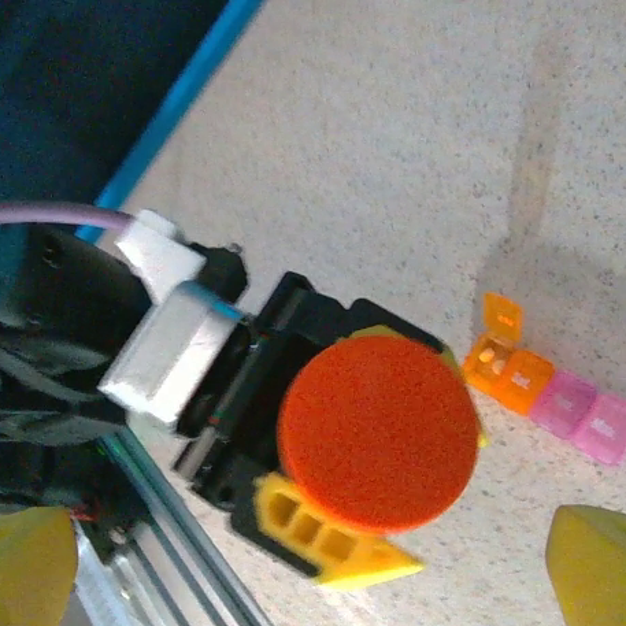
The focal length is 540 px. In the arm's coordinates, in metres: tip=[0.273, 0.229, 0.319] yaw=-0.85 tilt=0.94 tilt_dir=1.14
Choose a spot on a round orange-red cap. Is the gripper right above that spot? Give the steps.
Round orange-red cap: pixel (377, 421)
Where the gripper would land: (390, 535)
Error right in the picture ~ -0.001 m
Error up in the picture ~ 0.026 m
Picture right, in the arm's axes = (cos(yaw), sin(yaw)) = (cos(-0.85), sin(-0.85)) = (0.660, -0.751)
Picture up, in the arm's axes = (-sin(yaw), cos(yaw)) = (0.751, 0.660)
Move = error right * picture right + error up * picture up = -0.001 * (0.660, -0.751) + 0.026 * (0.751, 0.660) = (0.019, 0.018) m
Goal = tip + move = (0.273, 0.229) + (0.019, 0.018) = (0.292, 0.247) m
Distance to move = sqrt(0.019**2 + 0.018**2) = 0.026 m
Lined up (within 0.02 m)? 0.026 >= 0.02, so no
